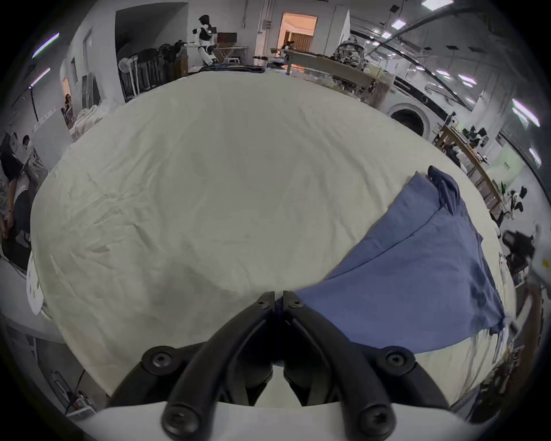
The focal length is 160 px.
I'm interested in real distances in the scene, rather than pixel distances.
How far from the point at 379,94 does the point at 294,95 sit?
121.2 centimetres

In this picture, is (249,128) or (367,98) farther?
(367,98)

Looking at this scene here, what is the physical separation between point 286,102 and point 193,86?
1.035 feet

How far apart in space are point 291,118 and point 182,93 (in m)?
0.335

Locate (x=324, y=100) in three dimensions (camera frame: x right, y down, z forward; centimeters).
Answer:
(16.2, -40.0, 43.1)

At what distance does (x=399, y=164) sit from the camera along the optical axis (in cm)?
29.3

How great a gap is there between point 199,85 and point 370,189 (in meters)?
0.569

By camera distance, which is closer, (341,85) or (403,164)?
(403,164)

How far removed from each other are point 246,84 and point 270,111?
0.251 m

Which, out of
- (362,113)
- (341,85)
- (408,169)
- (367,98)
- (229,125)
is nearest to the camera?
(229,125)

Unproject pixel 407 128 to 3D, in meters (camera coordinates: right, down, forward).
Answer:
(0.699, -0.494, 0.592)

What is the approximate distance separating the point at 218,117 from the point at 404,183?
379 millimetres

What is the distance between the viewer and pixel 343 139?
0.280m

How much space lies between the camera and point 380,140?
0.339m

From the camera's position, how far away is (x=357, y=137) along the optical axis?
0.307 metres

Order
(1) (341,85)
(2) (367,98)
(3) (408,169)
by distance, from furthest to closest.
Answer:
(1) (341,85) > (2) (367,98) > (3) (408,169)

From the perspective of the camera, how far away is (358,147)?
0.916 feet

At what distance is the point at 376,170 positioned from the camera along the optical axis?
0.250 meters

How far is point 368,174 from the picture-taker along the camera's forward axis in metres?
0.237

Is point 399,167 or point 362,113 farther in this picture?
point 362,113

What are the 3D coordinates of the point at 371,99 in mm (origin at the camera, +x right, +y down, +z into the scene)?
(888, -1126, 1064)

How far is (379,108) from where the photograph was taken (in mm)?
952

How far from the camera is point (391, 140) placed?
0.369 meters
